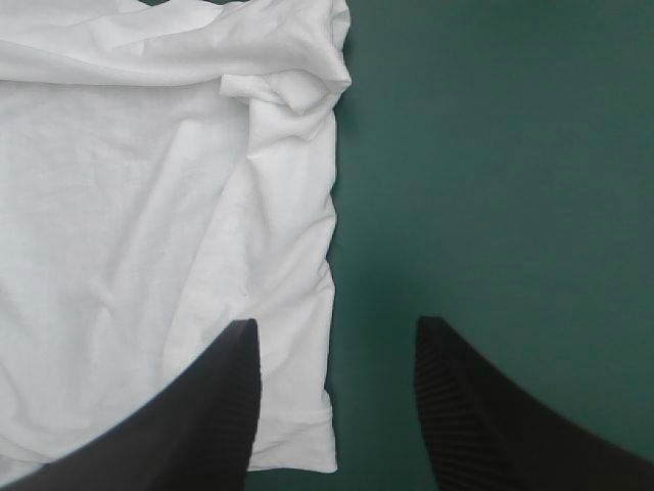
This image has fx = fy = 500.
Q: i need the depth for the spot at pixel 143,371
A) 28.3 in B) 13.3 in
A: B
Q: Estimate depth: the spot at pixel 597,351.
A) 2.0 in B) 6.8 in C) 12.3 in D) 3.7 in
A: C
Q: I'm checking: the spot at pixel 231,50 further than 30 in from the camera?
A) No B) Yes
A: A
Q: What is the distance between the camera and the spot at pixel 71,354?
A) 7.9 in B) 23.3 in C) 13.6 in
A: C
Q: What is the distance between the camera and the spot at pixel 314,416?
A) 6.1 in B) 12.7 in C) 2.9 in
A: B
